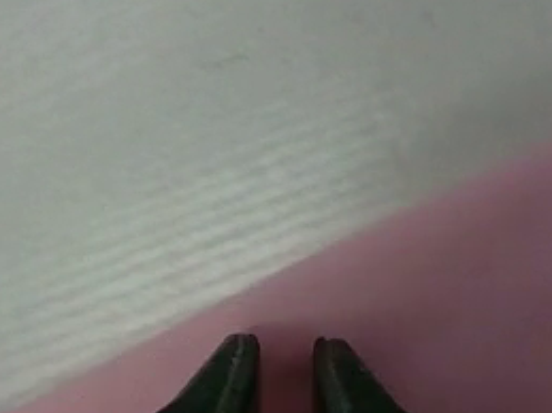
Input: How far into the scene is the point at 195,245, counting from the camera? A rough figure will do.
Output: 0.16 m
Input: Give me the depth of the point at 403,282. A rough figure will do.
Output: 0.15 m
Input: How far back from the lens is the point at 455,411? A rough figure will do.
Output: 0.15 m
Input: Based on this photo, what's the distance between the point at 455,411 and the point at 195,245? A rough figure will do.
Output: 0.06 m
